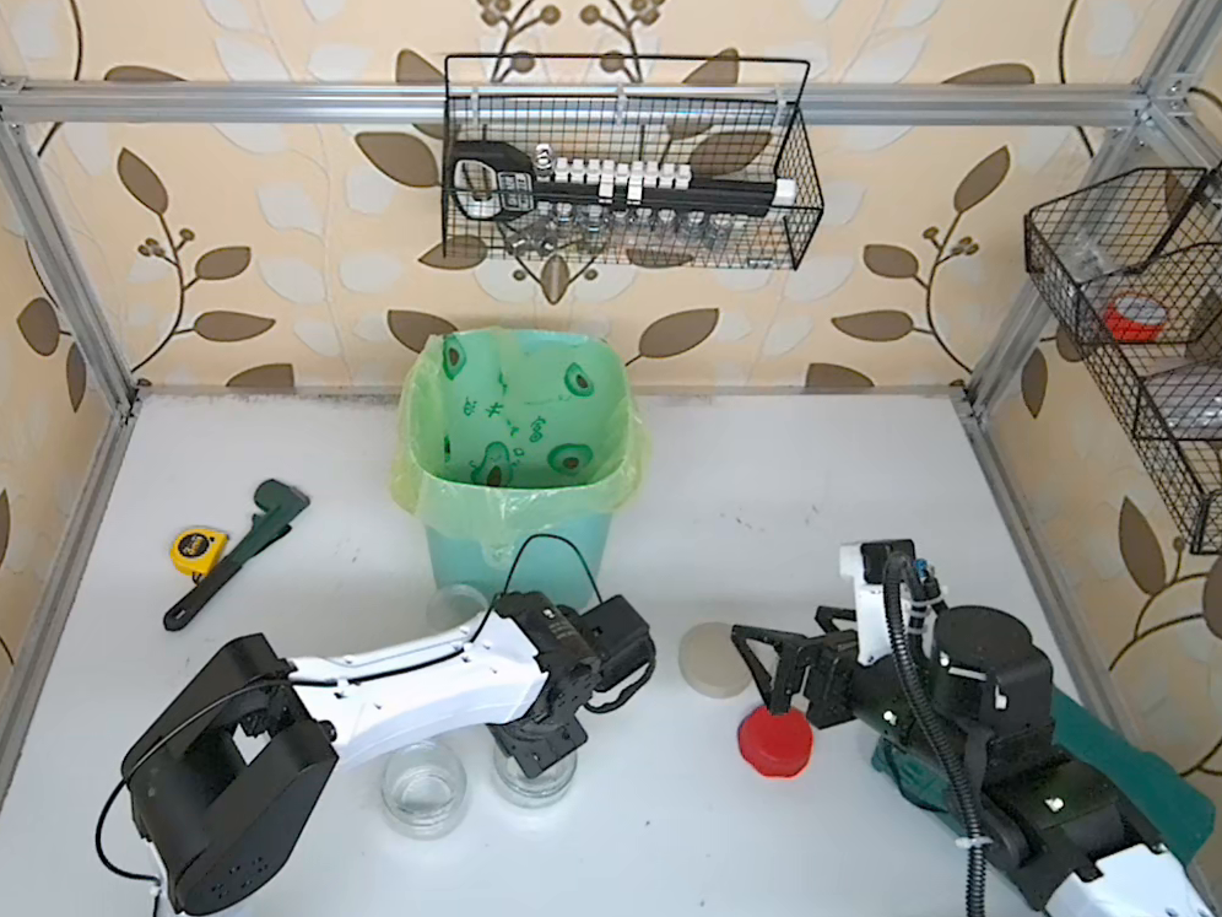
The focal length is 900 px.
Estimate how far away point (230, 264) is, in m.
1.11
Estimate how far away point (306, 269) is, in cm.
111.1
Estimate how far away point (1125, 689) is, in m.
0.99
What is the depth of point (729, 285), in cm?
112.8
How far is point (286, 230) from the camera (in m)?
1.07
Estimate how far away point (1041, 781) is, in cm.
56.0
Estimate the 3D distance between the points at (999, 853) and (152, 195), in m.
1.02
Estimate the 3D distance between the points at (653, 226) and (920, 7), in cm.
32.5
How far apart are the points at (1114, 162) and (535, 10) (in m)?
0.64
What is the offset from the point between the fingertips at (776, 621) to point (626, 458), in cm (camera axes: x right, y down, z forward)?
-12.1, -14.0, 4.7
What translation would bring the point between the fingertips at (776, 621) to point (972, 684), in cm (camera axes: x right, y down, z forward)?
6.1, 0.8, -20.2
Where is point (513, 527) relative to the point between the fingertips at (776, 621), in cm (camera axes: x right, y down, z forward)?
-22.3, -7.9, 3.4
